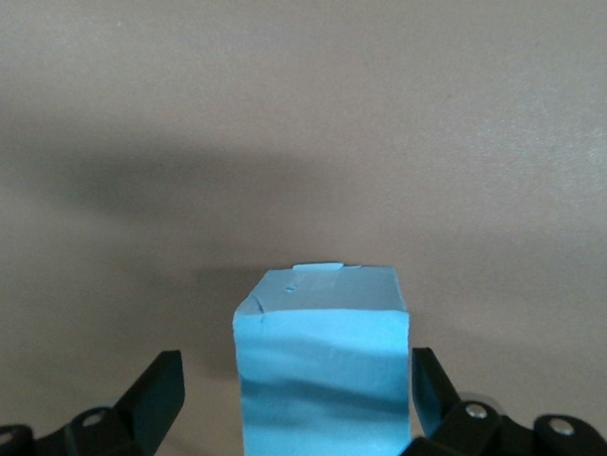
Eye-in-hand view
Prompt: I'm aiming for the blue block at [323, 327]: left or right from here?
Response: right

